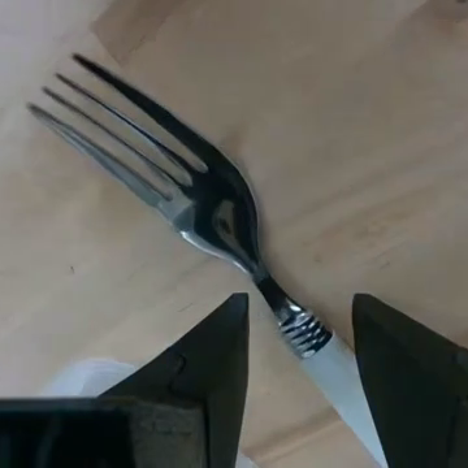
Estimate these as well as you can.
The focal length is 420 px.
To grab the fork, do I steer left or right?
(A) left
(B) right
Answer: A
How big is the gap between the gripper tips and the white handle at (330,365) (centimeters)?
Answer: 1.9 cm
How far up or down in the gripper frame must the TCP shift to be aligned with the fork?
(A) up 2.7 cm
(B) down 2.7 cm
Answer: A
